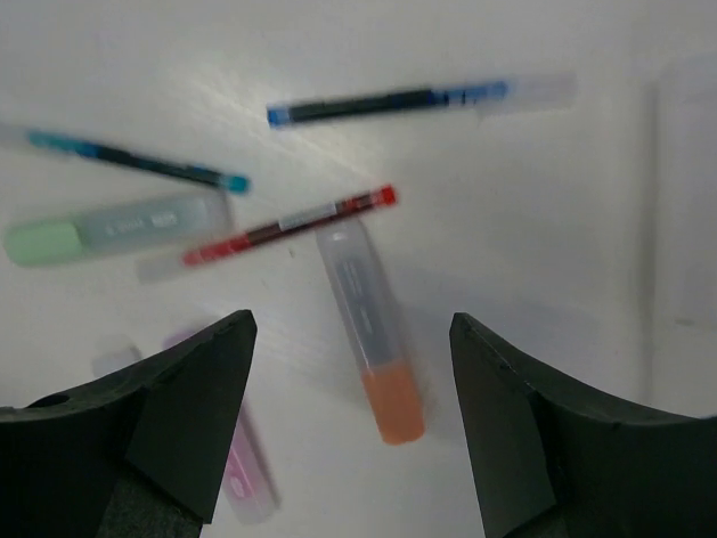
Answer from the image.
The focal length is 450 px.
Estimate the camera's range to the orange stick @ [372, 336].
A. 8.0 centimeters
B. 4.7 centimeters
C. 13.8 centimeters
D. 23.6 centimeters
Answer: D.
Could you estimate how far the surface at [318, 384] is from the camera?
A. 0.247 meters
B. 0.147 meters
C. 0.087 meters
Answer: A.
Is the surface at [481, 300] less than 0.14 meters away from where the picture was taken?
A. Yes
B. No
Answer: B.
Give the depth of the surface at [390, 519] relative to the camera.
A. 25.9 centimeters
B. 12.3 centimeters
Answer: A.
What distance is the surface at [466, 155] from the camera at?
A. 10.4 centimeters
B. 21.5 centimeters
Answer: B.
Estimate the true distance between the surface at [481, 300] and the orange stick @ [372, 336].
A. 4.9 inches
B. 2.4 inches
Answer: B.
